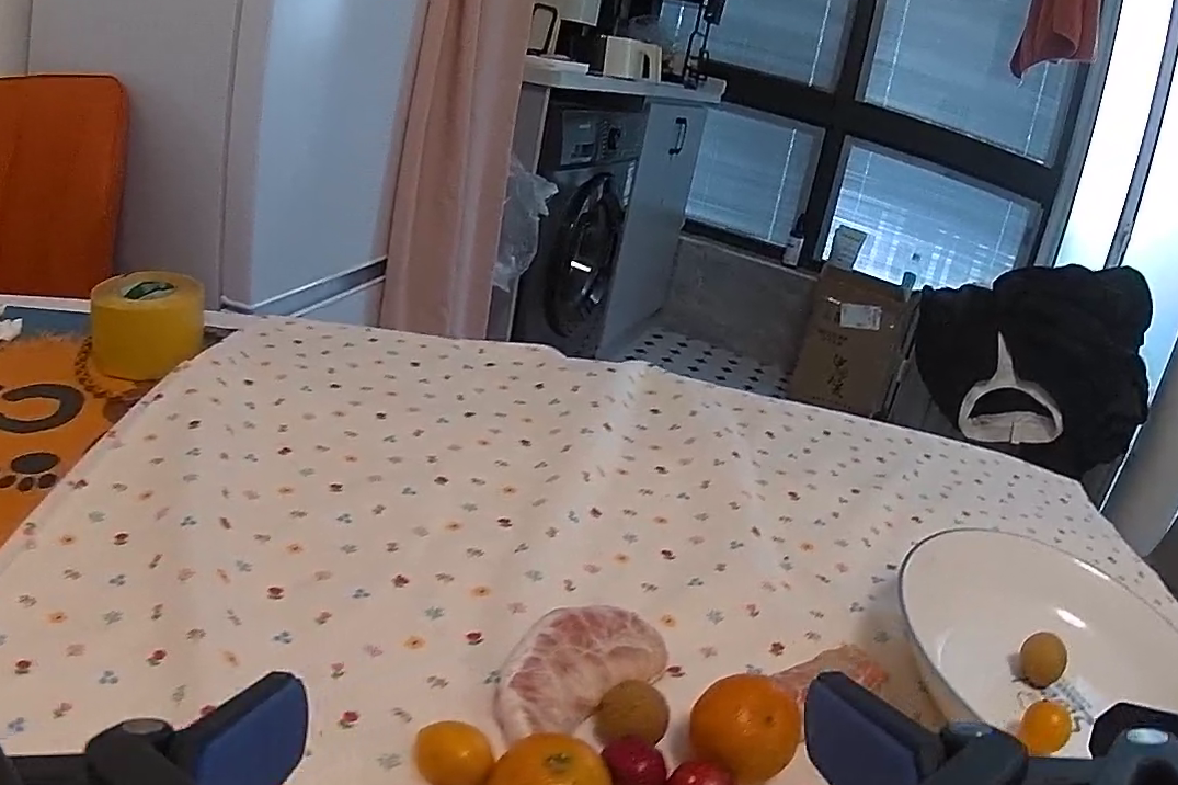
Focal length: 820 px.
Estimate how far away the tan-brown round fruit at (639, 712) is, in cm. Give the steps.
True size ≈ 2.7 cm
Opposite edges: (596, 710), (669, 714)
Size in pixels = √((669 - 596)² + (714 - 710)²) = 73 px
Depth = focal length × true size / size in pixels = 820 × 2.7 / 73 = 30.3 cm
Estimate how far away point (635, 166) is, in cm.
211.5
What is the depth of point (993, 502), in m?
0.545
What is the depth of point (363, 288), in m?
1.226
